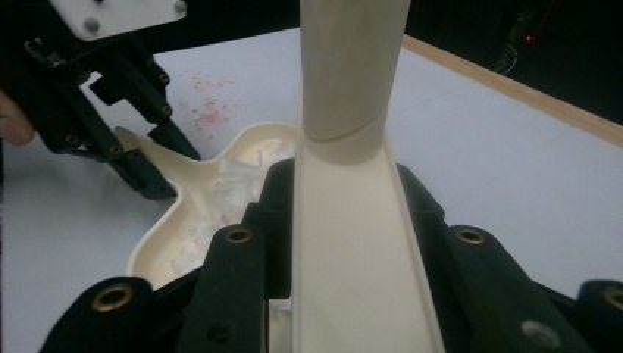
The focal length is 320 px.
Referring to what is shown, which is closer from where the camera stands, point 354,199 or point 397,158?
point 354,199

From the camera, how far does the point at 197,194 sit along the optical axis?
0.223 m

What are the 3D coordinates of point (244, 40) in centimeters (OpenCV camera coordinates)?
(-9.9, -20.3, 47.7)

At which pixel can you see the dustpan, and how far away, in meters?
(157, 246), 0.190 meters

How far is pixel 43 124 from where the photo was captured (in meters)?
0.163

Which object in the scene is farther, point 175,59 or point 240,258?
point 175,59

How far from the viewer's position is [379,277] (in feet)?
0.225

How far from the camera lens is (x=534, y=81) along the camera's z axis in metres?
1.619

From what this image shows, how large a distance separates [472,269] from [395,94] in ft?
1.118

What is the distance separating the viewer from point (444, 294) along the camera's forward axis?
0.223 feet

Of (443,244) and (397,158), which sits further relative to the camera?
(397,158)

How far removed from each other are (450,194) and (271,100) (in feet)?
0.678

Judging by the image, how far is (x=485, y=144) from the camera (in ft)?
1.018

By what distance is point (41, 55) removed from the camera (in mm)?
156

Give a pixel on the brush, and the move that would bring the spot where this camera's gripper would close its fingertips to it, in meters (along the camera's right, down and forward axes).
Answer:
(350, 243), offset (0.000, 0.009, -0.038)

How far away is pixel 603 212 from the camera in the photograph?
0.823 feet

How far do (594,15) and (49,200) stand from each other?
1.909m

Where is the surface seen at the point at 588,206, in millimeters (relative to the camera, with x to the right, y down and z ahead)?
(223, 24, 255)

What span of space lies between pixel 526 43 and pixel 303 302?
6.633ft
